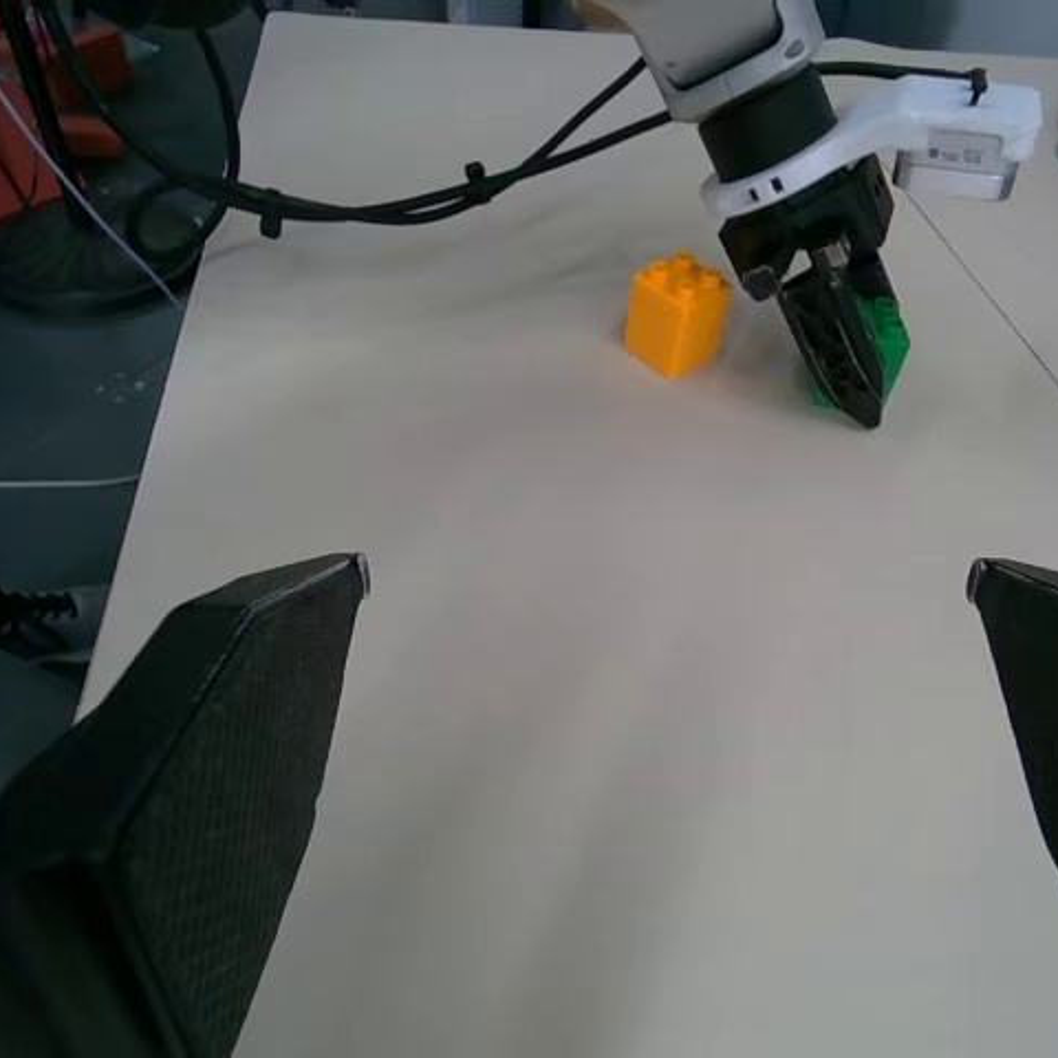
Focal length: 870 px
[request] What gripper opening do I need for the yellow-orange cube?
a: 40 millimetres
b: 96 millimetres
c: 62 millimetres
d: 147 millimetres
[reply] a
[request] Where along the depth axis is the yellow-orange cube, counting from the camera?
a: 162 millimetres
b: 352 millimetres
c: 75 millimetres
d: 35 millimetres
[reply] b
